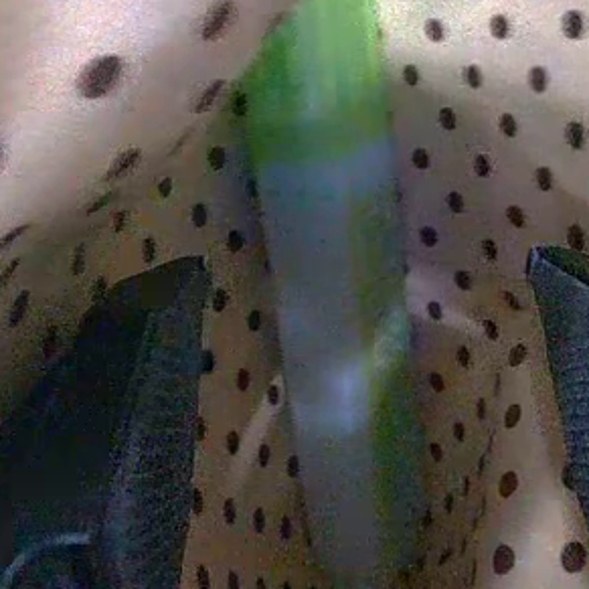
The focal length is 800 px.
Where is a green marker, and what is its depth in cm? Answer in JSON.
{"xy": [330, 332], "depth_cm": 13.4}
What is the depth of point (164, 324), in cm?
8.0
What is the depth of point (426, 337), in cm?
14.6
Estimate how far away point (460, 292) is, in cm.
14.0
